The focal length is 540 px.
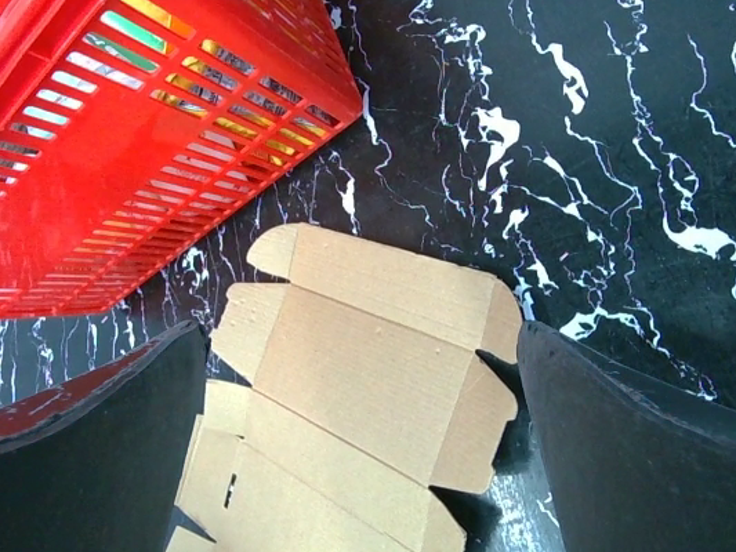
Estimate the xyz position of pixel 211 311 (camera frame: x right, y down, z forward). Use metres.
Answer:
(-0.143, 0.032, 0.497)

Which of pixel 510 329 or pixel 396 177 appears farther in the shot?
pixel 396 177

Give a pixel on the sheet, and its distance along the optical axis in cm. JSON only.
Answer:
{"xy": [365, 371], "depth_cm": 39.2}

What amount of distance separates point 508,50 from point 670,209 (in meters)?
0.151

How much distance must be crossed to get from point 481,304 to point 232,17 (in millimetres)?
218

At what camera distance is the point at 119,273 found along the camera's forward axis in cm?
50.7

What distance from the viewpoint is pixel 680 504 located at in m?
0.074

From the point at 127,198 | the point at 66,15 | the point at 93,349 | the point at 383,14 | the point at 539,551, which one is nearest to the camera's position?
the point at 66,15

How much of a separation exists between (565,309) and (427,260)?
0.095 meters

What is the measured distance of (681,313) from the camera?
0.284m

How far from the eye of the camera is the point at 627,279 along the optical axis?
301 mm

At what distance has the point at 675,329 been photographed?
0.933ft

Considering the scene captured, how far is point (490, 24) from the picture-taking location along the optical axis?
1.211 feet

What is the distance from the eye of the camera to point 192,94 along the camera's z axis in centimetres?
32.2

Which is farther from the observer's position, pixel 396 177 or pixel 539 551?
pixel 396 177

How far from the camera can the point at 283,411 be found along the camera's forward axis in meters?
0.432

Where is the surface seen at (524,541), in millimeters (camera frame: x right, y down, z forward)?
(91, 155, 316)

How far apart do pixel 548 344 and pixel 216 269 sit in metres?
0.419
